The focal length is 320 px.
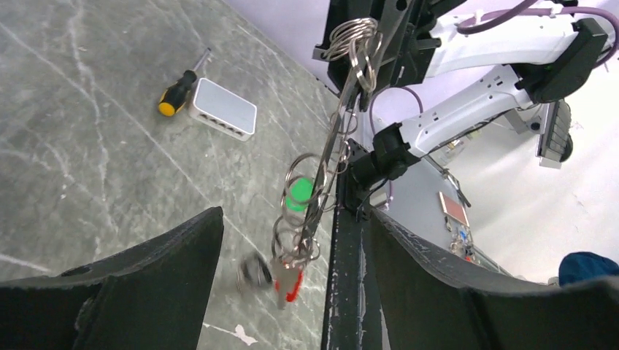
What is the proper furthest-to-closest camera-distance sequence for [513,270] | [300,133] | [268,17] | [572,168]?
[513,270] → [572,168] → [268,17] → [300,133]

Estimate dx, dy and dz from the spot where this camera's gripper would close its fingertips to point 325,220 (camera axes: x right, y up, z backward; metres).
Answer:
(0.035, -0.060, -0.413)

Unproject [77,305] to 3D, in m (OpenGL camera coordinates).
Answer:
(-0.042, -0.023, -0.056)

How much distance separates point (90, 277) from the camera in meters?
0.070

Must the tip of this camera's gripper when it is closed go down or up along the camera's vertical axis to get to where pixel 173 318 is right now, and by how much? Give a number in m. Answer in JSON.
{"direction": "down", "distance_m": 0.026}

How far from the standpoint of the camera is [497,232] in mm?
1592

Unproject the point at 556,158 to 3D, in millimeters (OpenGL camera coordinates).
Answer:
(688, 51, -864)

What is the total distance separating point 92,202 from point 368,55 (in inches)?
12.42

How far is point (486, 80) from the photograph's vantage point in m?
0.489

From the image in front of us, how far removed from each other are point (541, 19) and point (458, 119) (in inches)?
6.75

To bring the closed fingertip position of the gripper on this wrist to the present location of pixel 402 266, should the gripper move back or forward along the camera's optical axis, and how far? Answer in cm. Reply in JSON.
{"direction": "back", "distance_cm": 5.3}

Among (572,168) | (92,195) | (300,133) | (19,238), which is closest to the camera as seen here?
(19,238)

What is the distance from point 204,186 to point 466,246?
77.9 cm

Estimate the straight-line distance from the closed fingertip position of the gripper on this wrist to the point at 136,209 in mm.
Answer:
282

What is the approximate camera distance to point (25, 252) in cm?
27.8

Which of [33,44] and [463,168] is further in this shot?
[463,168]

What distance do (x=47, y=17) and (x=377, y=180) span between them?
571 mm

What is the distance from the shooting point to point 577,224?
1.469 meters

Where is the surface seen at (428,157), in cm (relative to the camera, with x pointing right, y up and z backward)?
(39.1, 6.3, -102.9)

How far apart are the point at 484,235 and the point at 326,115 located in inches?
52.29

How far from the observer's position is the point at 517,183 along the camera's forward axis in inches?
52.44

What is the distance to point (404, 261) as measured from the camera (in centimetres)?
9.5

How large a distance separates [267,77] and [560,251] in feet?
5.898

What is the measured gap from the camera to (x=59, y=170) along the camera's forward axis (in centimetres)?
32.3

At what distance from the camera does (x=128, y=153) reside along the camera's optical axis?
1.251 ft

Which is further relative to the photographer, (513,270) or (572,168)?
(513,270)

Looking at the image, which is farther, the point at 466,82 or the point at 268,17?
the point at 466,82
